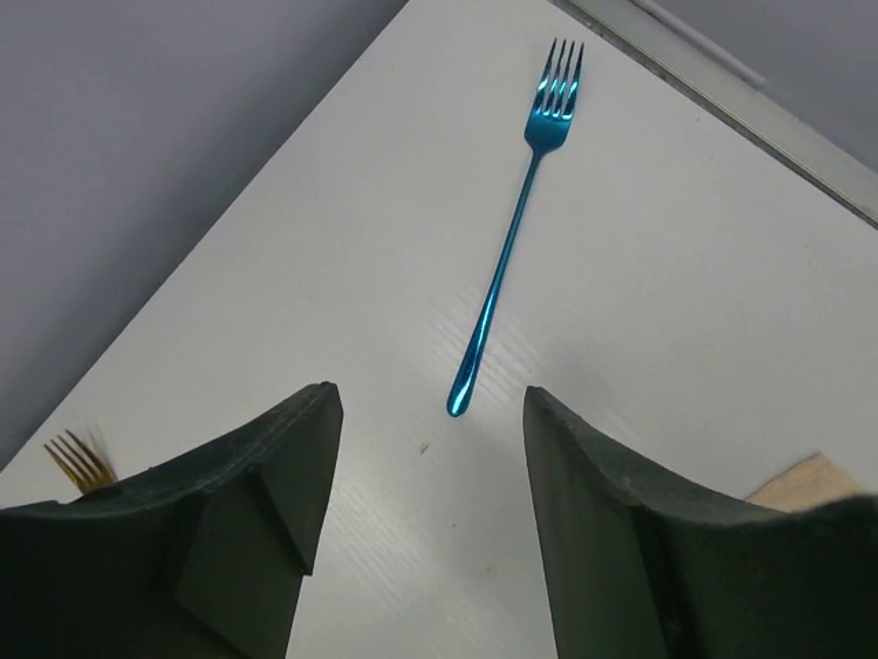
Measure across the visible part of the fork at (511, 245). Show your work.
True size ≈ 22.4 cm
Edge pixels: (461, 413), (573, 42)
Apparent size = √((573 - 461)² + (413 - 42)²) = 388 px
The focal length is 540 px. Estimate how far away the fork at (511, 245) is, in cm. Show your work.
Distance from the camera = focal length · true size / apparent size = 540 · 22.4 / 388 = 31.2 cm
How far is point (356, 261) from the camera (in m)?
0.327
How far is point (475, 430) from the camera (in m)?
0.300
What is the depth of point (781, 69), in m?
0.285
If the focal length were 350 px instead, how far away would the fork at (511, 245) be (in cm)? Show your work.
Distance from the camera = focal length · true size / apparent size = 350 · 22.4 / 388 = 20.2 cm
